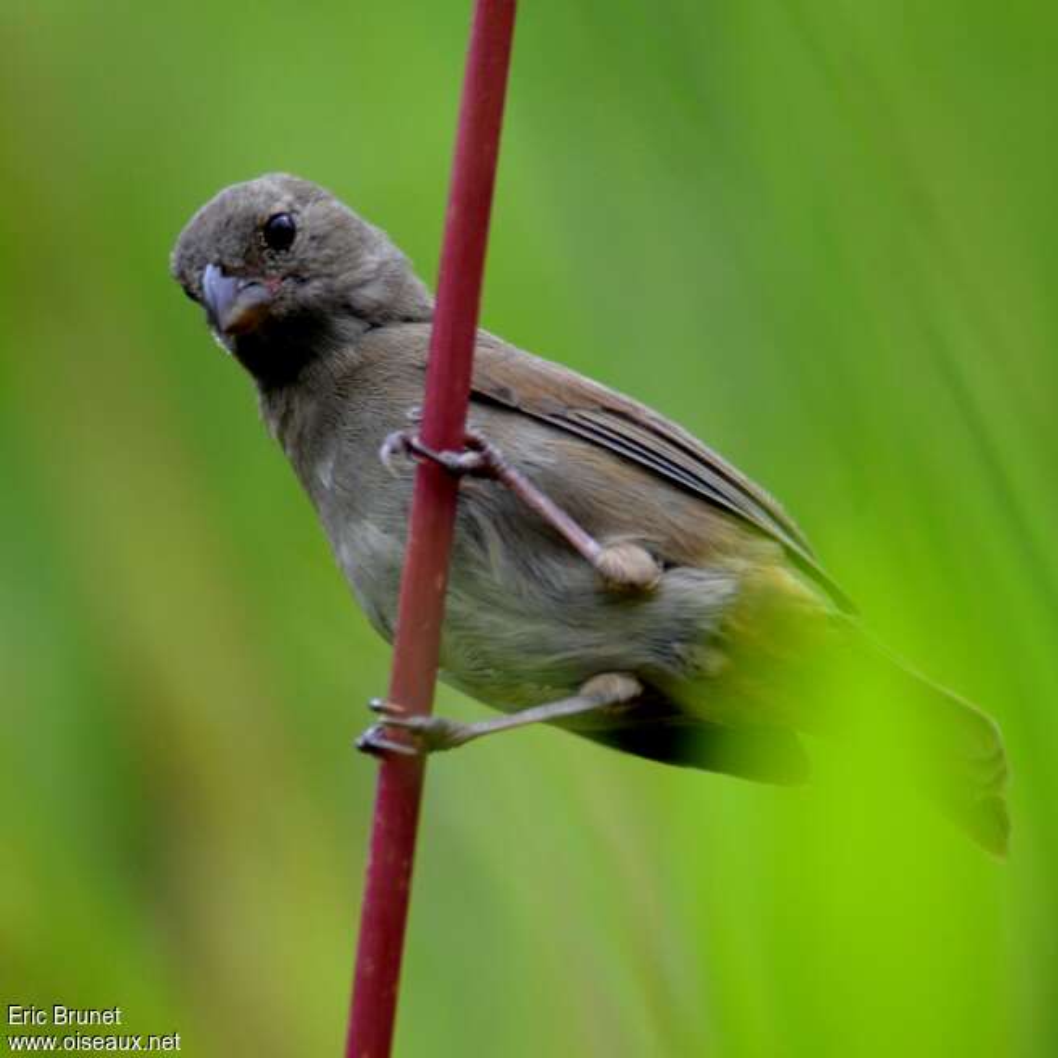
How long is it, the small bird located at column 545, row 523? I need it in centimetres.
Around 10.0 cm.
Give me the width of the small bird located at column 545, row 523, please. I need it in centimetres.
Around 4.2 cm.
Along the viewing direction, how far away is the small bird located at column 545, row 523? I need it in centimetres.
Around 25.3 cm.
